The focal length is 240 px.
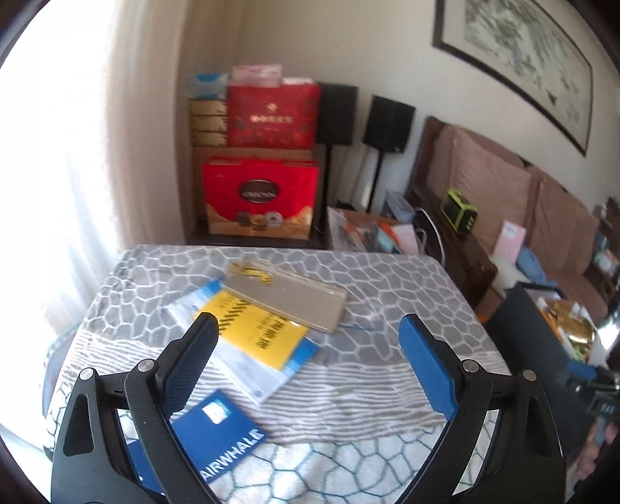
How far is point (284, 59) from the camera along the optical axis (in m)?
0.810

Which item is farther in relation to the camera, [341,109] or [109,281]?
[341,109]

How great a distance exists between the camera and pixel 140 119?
0.363 meters

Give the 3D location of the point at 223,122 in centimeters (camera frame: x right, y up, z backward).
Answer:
(-26.2, 39.6, -63.7)

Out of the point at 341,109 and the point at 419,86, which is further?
the point at 419,86

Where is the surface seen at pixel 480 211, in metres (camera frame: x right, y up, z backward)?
(0.716, 0.158, -0.798)

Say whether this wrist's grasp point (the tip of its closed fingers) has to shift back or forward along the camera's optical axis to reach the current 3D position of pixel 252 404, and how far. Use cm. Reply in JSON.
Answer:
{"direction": "forward", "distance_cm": 6.1}

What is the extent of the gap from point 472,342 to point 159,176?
0.718 metres

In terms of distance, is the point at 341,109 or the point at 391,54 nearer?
the point at 341,109

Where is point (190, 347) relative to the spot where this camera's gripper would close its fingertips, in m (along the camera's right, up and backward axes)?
(-0.045, -0.003, 0.052)

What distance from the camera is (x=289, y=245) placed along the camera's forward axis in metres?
0.747

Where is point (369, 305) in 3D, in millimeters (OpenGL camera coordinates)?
(86, -78, -323)

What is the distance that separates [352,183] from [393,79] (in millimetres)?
566

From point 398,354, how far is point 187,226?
0.643m

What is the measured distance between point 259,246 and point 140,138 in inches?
18.30

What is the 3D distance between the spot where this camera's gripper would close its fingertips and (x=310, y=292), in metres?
0.199

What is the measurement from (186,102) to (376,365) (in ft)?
2.624

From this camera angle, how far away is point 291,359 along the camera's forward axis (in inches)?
9.46

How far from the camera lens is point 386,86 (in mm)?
874

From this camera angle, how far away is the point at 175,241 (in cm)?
60.2

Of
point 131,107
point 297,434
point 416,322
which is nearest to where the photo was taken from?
point 416,322

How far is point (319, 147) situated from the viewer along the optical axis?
0.899 meters

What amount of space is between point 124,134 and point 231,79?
1.330 ft

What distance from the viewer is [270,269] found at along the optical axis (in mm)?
356

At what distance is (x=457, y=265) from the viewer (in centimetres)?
57.2

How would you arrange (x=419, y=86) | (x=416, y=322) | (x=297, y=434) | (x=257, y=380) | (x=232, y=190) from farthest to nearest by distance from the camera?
(x=419, y=86) → (x=232, y=190) → (x=257, y=380) → (x=297, y=434) → (x=416, y=322)

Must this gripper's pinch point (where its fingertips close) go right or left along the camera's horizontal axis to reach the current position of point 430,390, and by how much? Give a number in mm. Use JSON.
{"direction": "right", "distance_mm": 46}
